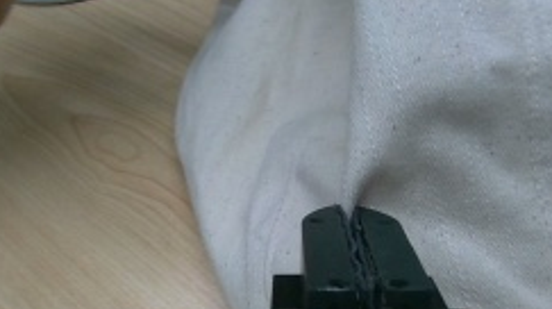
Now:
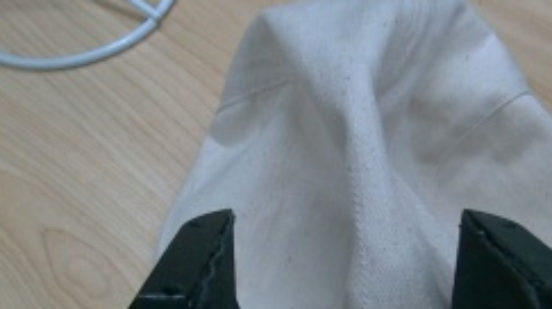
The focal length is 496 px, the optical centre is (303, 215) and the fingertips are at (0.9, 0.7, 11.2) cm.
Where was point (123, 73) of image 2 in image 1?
out of view
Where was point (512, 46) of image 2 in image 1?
out of view
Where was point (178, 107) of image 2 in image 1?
[193, 12]
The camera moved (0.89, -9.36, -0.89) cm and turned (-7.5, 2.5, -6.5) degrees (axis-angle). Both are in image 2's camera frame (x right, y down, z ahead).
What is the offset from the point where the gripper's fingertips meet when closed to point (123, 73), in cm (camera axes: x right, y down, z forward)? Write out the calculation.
Same point in image 1: out of view, so can't triangulate
Depth ≈ 26.4 cm
Right of the camera = (x - centre x) * depth / focal length = (123 - 303) * 26.4 / 496 = -9.6 cm
Down from the camera = (y - centre y) * depth / focal length = (73 - 215) * 26.4 / 496 = -7.6 cm
Offset = (right, down, depth) - fingertips = (-9.6, -7.6, 26.4) - (0.9, 0.7, 11.2) = (-10.5, -8.3, 15.2) cm
Would the fingertips close on that exact spot? no
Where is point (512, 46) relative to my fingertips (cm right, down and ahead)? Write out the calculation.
Same point in image 1: out of view, so can't triangulate
Depth ≈ 27.5 cm
Right of the camera = (x - centre x) * depth / focal length = (512 - 303) * 27.5 / 496 = 11.6 cm
Down from the camera = (y - centre y) * depth / focal length = (46 - 215) * 27.5 / 496 = -9.4 cm
Offset = (right, down, depth) - fingertips = (11.6, -9.4, 27.5) - (0.9, 0.7, 11.2) = (10.7, -10.1, 16.3) cm
Would the fingertips close on that exact spot? no
